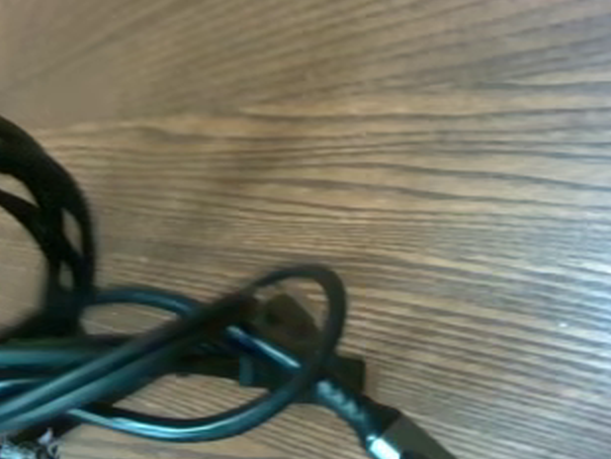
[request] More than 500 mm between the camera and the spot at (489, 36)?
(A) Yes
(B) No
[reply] B
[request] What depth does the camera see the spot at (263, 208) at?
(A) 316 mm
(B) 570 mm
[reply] A
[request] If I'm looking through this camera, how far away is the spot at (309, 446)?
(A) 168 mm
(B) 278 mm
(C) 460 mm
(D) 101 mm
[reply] B
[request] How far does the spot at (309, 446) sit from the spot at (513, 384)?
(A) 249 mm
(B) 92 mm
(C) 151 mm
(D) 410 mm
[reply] B
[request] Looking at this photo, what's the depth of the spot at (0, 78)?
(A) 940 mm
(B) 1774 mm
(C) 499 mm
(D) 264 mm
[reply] C
